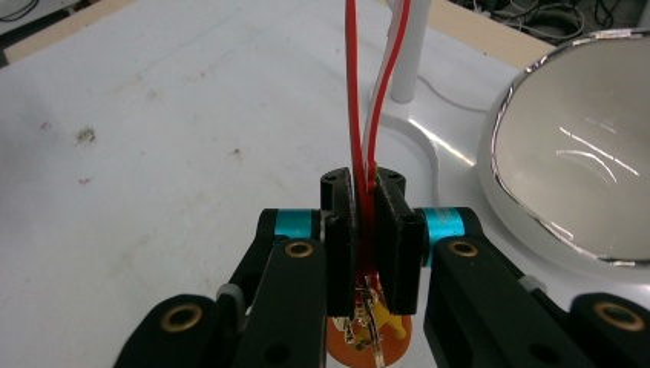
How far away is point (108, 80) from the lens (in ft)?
1.18

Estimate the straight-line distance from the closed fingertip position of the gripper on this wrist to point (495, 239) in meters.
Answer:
0.15

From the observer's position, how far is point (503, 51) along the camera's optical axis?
0.35m

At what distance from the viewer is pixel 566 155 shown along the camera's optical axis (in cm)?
23.8

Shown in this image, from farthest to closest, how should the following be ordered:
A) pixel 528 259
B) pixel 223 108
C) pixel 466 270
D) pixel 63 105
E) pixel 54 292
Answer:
1. pixel 63 105
2. pixel 223 108
3. pixel 54 292
4. pixel 528 259
5. pixel 466 270

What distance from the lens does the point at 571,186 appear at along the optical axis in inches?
9.16

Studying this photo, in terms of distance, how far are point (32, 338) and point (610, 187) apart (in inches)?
15.91

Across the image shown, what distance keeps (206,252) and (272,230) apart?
0.18m

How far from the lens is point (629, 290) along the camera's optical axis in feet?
0.66

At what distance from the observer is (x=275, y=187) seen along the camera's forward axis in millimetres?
270

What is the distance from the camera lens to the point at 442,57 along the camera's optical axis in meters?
0.33

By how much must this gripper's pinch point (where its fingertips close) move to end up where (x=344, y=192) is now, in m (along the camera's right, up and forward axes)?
(-0.003, 0.004, -0.017)

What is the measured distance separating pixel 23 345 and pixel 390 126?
0.31 m

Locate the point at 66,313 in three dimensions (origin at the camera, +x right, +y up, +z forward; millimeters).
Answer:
(-180, -91, 231)

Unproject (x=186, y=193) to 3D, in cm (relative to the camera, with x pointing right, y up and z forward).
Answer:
(-11.4, -0.9, 27.4)

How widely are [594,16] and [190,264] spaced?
1702mm

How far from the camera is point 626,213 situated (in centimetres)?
21.3

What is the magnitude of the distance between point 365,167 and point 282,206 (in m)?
0.16

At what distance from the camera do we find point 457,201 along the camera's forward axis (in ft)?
0.78

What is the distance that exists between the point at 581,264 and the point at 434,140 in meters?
0.13

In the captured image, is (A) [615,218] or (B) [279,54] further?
(B) [279,54]

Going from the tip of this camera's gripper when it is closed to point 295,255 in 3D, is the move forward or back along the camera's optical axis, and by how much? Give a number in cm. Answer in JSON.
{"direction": "back", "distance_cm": 4.4}

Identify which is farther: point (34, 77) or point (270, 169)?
point (34, 77)

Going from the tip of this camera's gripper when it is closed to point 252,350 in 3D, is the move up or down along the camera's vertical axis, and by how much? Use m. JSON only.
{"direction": "down", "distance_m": 0.017}

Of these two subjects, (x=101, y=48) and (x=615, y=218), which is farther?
(x=101, y=48)

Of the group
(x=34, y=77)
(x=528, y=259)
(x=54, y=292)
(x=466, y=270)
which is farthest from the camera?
(x=34, y=77)

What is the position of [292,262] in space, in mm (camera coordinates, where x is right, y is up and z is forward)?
(-6, -16, 66)
